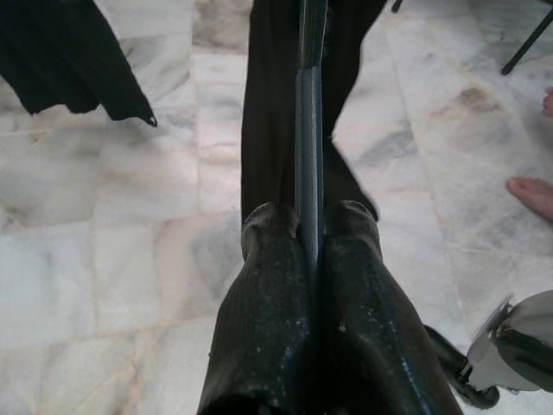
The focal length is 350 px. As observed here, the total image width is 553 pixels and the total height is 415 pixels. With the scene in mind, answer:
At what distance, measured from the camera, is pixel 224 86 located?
3.308 ft

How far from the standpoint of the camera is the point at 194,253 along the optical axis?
80.3 cm

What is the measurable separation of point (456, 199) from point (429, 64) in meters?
0.449

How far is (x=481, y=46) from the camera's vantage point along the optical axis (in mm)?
1073

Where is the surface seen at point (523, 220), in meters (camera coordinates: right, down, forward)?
(0.606, 0.026, 0.847)

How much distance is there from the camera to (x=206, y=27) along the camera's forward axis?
43.83 inches

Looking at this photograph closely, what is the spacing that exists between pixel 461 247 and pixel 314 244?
0.860m

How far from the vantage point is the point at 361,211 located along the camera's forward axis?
0.091 metres

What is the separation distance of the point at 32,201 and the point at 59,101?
10.20 inches

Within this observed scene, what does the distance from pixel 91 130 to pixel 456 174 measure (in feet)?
3.238

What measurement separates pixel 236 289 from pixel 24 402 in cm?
86.8

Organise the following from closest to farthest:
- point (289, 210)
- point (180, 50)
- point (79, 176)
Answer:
point (289, 210) < point (79, 176) < point (180, 50)

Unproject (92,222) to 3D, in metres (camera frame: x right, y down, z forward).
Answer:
(-0.448, 0.032, 0.839)

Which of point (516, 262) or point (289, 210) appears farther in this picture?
point (516, 262)

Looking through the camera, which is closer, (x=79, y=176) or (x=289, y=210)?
(x=289, y=210)

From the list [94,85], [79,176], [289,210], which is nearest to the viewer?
[289,210]

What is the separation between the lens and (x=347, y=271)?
6.5 cm

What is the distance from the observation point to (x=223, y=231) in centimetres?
82.6

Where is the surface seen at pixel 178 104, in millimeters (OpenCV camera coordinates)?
(-279, -299, 983)

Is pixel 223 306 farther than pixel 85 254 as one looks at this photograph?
No

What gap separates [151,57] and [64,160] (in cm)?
41.0

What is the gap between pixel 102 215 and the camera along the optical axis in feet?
2.774

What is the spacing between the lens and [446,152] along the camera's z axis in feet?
3.014
